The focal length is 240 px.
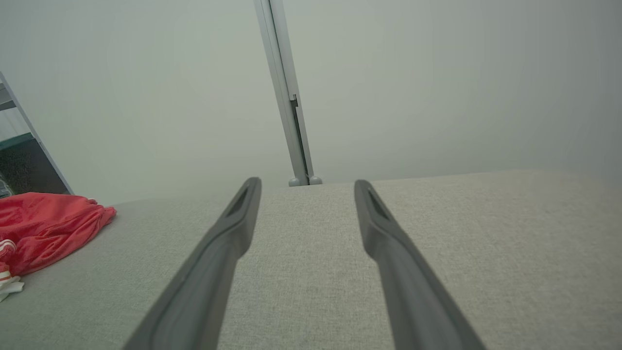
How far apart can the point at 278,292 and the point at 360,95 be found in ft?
1.761

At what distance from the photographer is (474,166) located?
66.3 cm

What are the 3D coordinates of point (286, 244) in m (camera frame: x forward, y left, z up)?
(0.310, 0.030, -0.094)

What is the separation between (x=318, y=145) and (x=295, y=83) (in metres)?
0.187

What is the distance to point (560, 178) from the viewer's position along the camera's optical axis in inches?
13.89

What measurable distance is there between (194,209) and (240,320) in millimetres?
287

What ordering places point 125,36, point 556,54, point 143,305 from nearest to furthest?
point 143,305 → point 556,54 → point 125,36

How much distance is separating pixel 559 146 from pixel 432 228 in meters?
0.610

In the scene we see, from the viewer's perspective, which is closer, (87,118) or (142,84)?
(142,84)

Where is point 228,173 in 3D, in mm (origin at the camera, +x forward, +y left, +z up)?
(812, 277, -3)

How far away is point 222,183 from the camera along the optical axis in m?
0.836

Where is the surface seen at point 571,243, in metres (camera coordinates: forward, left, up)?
(0.239, -0.280, -0.076)

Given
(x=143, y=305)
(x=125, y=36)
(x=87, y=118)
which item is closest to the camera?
(x=143, y=305)

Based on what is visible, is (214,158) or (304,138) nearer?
(304,138)

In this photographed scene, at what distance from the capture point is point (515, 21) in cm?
50.4

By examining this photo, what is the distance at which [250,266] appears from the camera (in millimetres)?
286

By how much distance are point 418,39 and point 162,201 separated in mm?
706

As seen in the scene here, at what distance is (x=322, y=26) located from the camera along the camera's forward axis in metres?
0.580

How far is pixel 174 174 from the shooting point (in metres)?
0.852

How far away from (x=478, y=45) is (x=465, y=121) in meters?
0.179

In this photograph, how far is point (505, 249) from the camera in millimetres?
248

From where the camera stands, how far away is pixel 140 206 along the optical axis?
529mm

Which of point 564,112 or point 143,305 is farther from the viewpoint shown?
point 564,112
